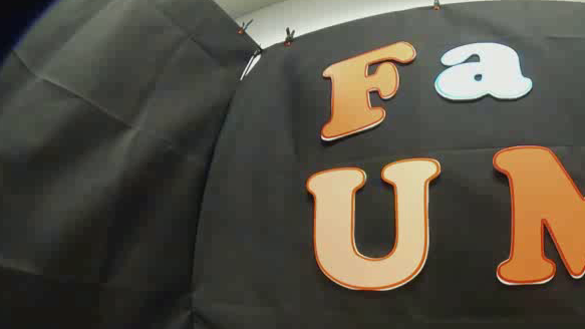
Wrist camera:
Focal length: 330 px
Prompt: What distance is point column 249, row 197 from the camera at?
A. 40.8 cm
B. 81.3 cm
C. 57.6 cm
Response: B.

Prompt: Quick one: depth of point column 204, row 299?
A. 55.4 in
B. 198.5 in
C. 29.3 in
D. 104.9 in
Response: C.

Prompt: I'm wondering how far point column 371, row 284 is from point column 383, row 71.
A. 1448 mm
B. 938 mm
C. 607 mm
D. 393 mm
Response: C.

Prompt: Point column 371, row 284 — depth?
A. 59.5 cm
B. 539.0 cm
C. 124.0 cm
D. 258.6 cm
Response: A.

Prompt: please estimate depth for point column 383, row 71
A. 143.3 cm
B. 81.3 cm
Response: B.

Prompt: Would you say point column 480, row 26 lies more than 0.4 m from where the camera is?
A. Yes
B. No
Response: A.

